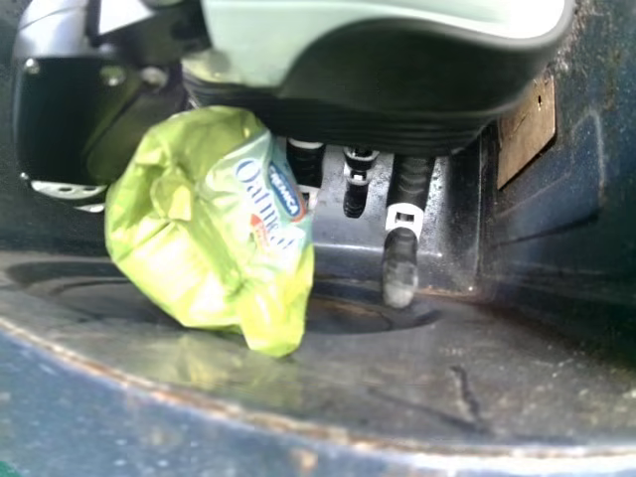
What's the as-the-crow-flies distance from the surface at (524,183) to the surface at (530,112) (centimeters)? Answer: 3.7 cm
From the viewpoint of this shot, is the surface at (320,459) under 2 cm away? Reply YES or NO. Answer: NO
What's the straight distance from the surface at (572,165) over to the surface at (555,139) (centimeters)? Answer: 2.2 cm
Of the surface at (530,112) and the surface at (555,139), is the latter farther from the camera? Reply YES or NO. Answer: NO
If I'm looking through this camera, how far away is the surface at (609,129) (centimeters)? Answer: 8.3 cm
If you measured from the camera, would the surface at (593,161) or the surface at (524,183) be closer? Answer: the surface at (593,161)
